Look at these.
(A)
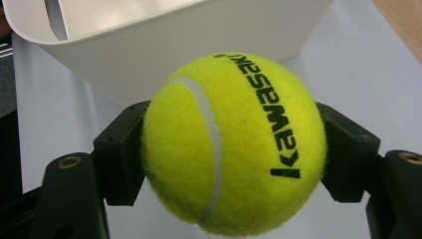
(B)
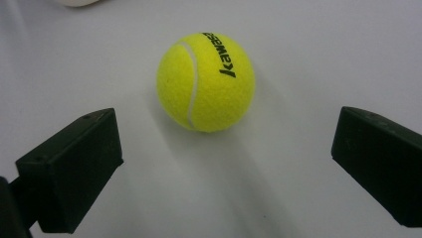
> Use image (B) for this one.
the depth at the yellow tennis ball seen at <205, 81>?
From where the picture was taken, the yellow tennis ball seen at <205, 81> is about 12.0cm away.
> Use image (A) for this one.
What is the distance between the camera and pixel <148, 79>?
Looking through the camera, pixel <148, 79> is about 19.3cm away.
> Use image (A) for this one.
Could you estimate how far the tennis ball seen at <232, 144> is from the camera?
The tennis ball seen at <232, 144> appears at a camera distance of 6.3cm.
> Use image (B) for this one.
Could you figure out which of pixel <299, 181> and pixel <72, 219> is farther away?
As for pixel <299, 181> and pixel <72, 219>, the farther away is pixel <299, 181>.
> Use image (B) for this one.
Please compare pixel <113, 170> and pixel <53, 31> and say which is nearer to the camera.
Measured from the camera, the closer of pixel <113, 170> and pixel <53, 31> is pixel <113, 170>.
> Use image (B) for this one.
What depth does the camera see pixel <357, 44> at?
The z-distance from the camera to pixel <357, 44> is 20.8cm.
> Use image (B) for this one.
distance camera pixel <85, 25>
The camera is separated from pixel <85, 25> by 22.0cm.
